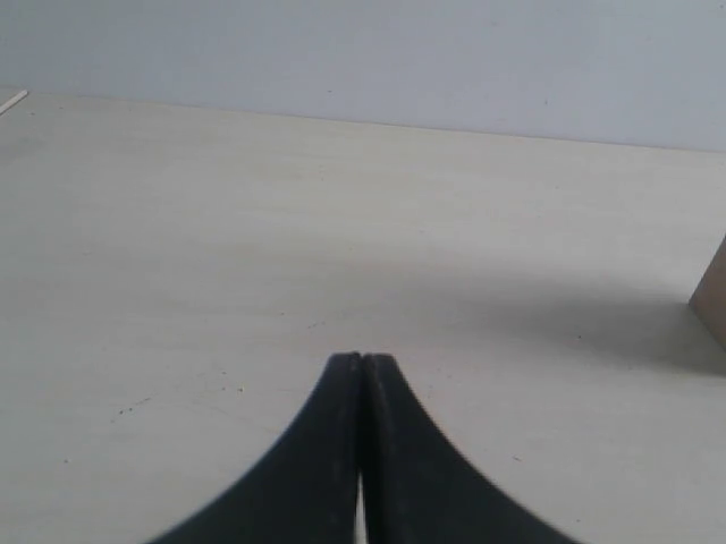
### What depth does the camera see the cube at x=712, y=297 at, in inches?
~16.2 in

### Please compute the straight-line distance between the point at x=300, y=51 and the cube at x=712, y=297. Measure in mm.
~451 mm

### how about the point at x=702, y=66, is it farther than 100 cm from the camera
no

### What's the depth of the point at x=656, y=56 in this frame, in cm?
~61.2 cm

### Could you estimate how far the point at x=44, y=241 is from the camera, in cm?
~42.5 cm

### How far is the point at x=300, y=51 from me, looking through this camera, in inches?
~23.9 in

